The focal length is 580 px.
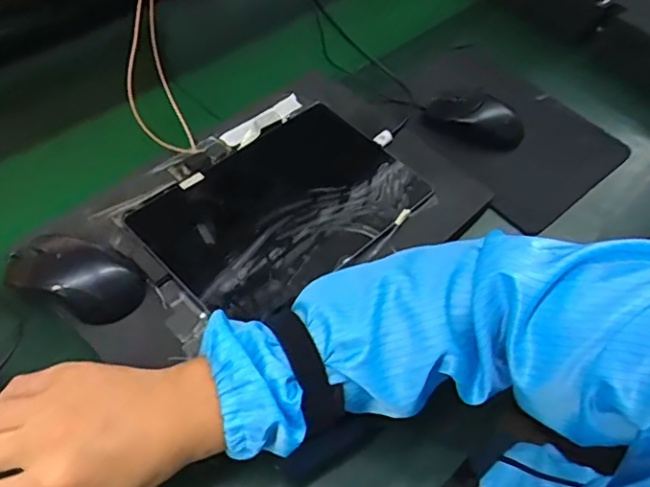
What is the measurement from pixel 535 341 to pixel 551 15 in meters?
0.538

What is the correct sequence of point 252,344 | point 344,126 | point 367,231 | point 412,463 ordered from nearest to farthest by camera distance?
point 252,344, point 412,463, point 367,231, point 344,126

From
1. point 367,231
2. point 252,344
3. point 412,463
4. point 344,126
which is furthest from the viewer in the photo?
point 344,126

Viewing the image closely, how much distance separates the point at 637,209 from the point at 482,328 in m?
0.355

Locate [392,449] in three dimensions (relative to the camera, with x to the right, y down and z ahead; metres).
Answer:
(0.052, 0.160, 0.450)

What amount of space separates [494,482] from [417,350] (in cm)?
28.5

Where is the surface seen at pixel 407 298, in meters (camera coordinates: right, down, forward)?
(0.055, 0.037, 0.387)

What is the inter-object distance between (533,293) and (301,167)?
0.380 metres

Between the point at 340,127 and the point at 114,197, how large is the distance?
0.790 ft

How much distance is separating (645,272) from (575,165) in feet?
1.412

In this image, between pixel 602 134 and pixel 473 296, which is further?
pixel 602 134

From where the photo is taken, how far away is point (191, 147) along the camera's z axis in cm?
59.1

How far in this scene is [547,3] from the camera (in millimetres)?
739

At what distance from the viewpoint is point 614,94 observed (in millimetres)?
745

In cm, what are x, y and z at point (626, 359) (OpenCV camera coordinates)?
(16.8, 6.5, 32.4)

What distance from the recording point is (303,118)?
632mm

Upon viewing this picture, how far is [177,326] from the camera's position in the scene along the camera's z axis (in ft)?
1.565

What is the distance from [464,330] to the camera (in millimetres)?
384

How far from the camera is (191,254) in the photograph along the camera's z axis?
0.803 meters

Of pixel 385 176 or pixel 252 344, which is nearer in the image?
pixel 252 344

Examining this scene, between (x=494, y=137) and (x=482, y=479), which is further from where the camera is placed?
(x=494, y=137)

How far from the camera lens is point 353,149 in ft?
2.076

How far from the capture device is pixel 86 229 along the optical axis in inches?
20.52
